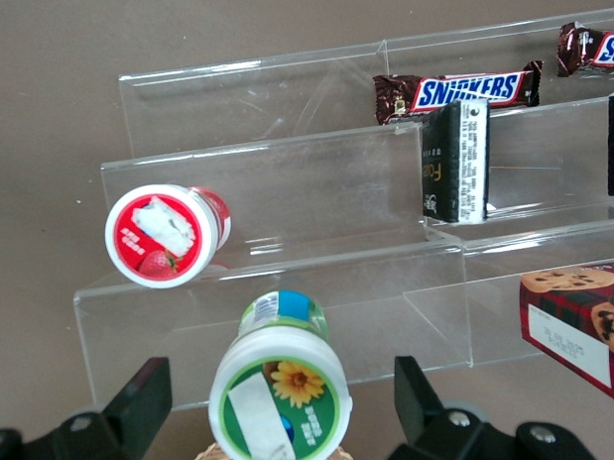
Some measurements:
Input: Estimate the distance between the camera and the spot at pixel [200, 401]. Measure in cm. Answer in a sentence.
Output: The depth at the spot at pixel [200, 401] is 22.9 centimetres.
Input: How far off is the spot at pixel [236, 438] from whoever took this picture in cm? Answer in a sentence.
Output: The z-distance from the camera to the spot at pixel [236, 438] is 14.3 centimetres.
Input: how far away is the spot at pixel [534, 197] from the camera in this shot
Measure in cm. Answer in a sentence.
Output: The picture puts the spot at pixel [534, 197] at a depth of 36.0 centimetres.
Input: Could you estimate how far the spot at pixel [525, 354] is from the camera in cm? Answer in a sentence.
Output: Relative to the camera, the spot at pixel [525, 354] sits at a depth of 23.6 centimetres.
Input: Determine whether the spot at pixel [537, 387] or the spot at pixel [464, 77] is closer to the camera. Answer in a sentence.
Output: Weighing the spot at pixel [537, 387] against the spot at pixel [464, 77] for camera distance, the nearer is the spot at pixel [464, 77].
Input: From this vantage point, how far off is the spot at pixel [9, 381] in cm? Answer in a sentence.
Output: The picture puts the spot at pixel [9, 381] at a depth of 37.3 centimetres.
